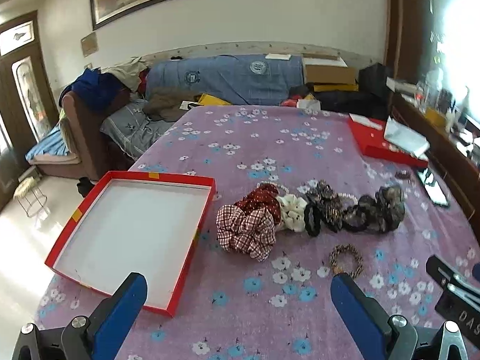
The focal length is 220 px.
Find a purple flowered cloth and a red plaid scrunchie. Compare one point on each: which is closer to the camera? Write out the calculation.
Purple flowered cloth: at (259, 141), depth ≈ 56.5 cm
Red plaid scrunchie: at (247, 228), depth ≈ 29.1 cm
Comparison: 29.1 < 56.5
Answer: red plaid scrunchie
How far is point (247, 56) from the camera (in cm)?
147.7
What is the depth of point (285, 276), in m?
0.296
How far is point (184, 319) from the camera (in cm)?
25.3
